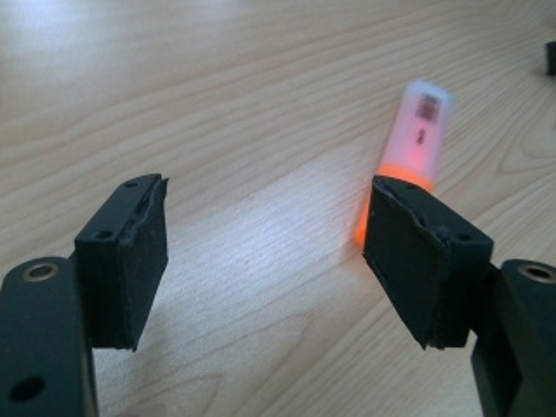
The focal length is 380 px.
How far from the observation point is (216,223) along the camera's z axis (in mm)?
152

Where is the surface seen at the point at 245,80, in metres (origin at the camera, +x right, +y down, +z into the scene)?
(-0.018, -0.070, 0.207)

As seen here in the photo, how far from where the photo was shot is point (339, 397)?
12.7cm

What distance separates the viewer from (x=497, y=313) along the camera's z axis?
0.242 feet

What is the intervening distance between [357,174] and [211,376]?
0.113 m

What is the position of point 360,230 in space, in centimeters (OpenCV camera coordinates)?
(3.4, 0.9, 16.0)

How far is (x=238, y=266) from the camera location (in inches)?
5.66

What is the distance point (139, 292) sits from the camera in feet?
0.267

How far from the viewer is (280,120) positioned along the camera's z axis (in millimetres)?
195

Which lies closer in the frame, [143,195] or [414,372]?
[143,195]

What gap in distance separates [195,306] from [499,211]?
6.15 inches

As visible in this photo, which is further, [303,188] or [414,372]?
[303,188]

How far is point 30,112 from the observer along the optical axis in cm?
16.1

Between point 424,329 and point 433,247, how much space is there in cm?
1.8

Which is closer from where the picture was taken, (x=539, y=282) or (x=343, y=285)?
(x=539, y=282)

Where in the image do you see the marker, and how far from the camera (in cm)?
(416, 143), 18.6 cm

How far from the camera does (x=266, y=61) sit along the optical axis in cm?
22.2
